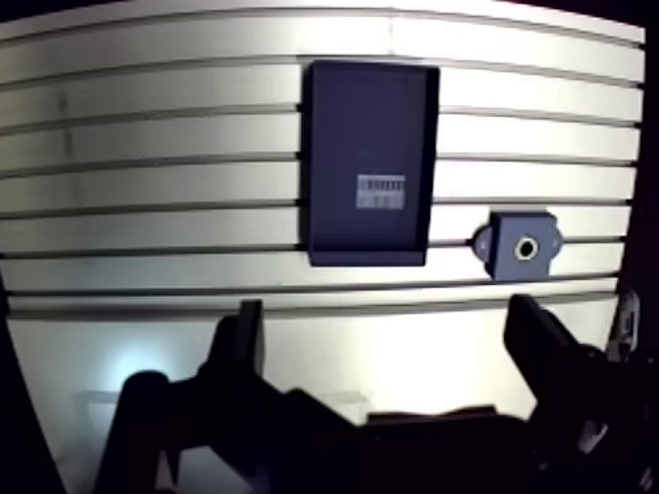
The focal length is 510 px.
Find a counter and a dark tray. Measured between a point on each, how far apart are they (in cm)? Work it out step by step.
Counter: pixel (138, 171), depth: about 51.0 cm
Dark tray: pixel (368, 158), depth: about 50.9 cm
Gap across the image: about 24.1 cm
Depth gap = 51.0 - 50.9 = 0.1 cm
Total distance = sqrt(gap across the image^2 + depth gap^2) = sqrt(24.1^2 + 0.1^2) = 24.1 cm
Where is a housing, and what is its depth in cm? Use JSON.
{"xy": [521, 246], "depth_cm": 54.0}
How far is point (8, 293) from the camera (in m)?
0.56
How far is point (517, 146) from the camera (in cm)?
51.4
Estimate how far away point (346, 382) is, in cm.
60.1
